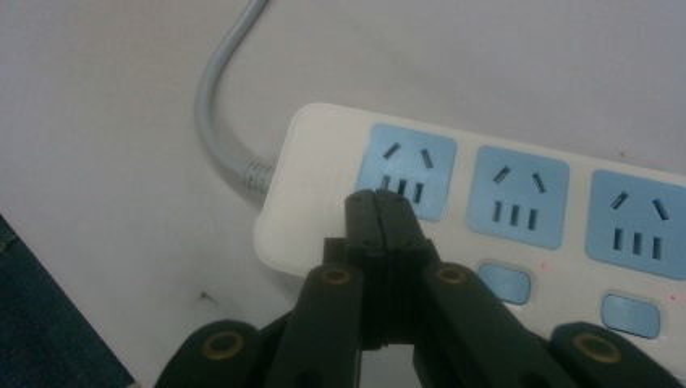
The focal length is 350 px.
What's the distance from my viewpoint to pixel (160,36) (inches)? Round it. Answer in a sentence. Measured from the camera, pixel (160,36) is 8 inches away.
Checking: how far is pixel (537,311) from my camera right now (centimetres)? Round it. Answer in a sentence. The distance from the camera to pixel (537,311) is 12 centimetres.
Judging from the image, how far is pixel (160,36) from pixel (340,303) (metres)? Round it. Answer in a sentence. The direct distance between pixel (160,36) and pixel (340,303) works out to 0.19 metres.
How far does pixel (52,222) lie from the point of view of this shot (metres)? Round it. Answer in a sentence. The range from the camera to pixel (52,222) is 0.17 metres.
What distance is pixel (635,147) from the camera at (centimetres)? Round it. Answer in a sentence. Along the camera's viewing axis, pixel (635,147) is 16 centimetres out.
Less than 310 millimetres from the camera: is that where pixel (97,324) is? yes
